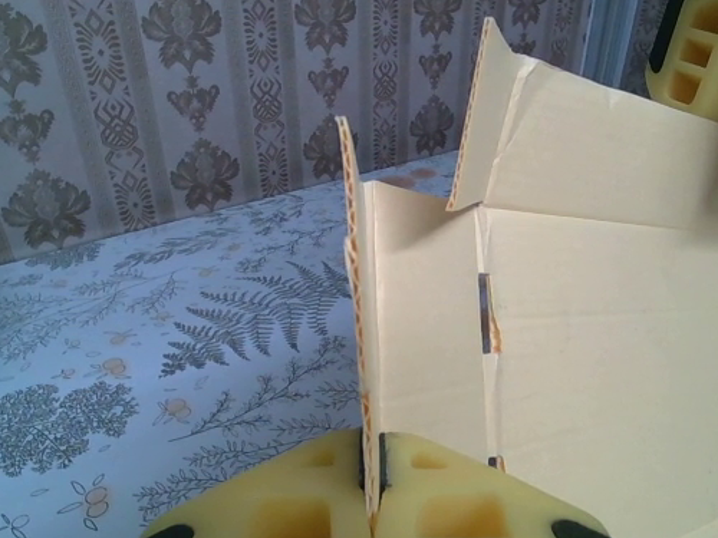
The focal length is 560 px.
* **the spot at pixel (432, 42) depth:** 62.1 centimeters
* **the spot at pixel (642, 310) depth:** 17.8 centimeters
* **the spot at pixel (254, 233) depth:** 48.7 centimeters
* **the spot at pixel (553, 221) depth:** 15.8 centimeters
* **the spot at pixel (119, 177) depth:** 50.2 centimeters
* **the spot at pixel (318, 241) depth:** 47.3 centimeters
